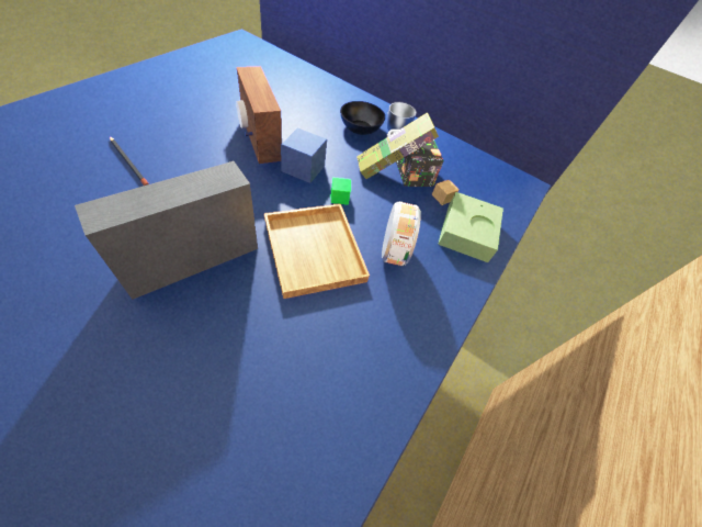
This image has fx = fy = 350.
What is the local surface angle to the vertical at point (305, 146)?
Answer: Around 89 deg.
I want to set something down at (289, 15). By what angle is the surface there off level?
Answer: Around 90 deg.
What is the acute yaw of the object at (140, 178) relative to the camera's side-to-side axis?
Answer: Around 48 deg.
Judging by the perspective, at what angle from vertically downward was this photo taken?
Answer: Around 37 deg.
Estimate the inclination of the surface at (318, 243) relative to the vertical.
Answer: Around 90 deg.
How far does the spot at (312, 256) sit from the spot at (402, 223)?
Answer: Around 5 inches.
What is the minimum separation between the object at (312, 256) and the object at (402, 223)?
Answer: Around 1 inch.
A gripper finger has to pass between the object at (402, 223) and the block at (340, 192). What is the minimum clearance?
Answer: Around 3 inches.
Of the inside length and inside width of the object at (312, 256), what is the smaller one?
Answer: Around 4 inches.
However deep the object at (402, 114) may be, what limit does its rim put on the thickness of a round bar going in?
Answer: Around 2 inches.
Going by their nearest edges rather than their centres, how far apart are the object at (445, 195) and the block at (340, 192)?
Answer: Around 6 inches.
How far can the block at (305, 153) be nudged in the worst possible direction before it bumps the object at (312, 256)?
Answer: Around 3 inches.
